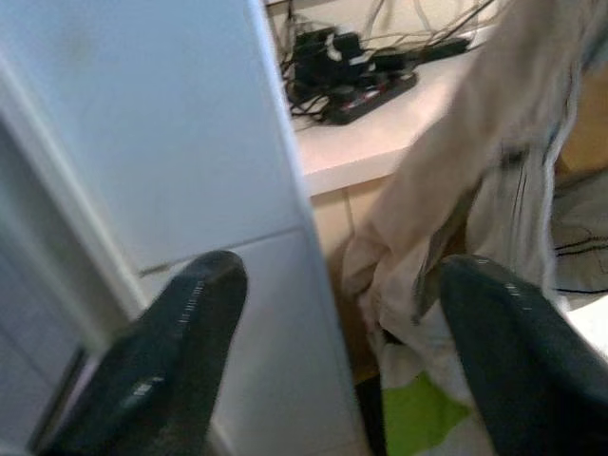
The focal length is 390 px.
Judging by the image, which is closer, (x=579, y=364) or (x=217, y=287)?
(x=579, y=364)

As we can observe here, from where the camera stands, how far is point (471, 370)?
0.264ft

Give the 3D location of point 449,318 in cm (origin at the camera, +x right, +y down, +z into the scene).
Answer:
(3.5, 2.2, 9.5)

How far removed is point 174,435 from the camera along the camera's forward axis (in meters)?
0.06

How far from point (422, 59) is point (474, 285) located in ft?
2.75

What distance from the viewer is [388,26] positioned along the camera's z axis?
0.85m

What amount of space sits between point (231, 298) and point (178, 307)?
0.070 ft

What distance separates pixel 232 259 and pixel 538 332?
0.07 metres

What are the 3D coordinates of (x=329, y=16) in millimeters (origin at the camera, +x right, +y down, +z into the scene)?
(48, -461, 844)

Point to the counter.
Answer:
(380,133)

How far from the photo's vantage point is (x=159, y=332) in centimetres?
6.4

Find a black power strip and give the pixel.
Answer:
(366, 80)

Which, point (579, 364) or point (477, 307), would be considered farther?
point (477, 307)

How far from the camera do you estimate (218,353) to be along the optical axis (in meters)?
0.08

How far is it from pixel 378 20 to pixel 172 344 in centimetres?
93.5

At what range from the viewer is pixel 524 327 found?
67 mm

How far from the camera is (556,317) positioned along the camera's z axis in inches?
2.68

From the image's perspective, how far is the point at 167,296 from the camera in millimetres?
73
